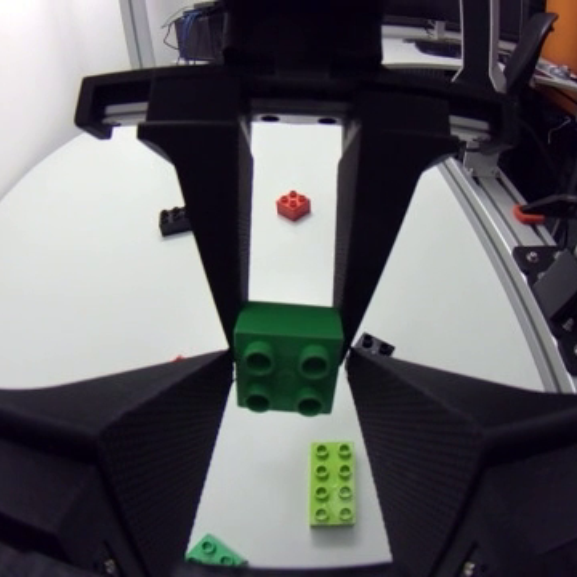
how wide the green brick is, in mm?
Somewhere near 31 millimeters.
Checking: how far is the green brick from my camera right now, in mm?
It's 104 millimeters away.
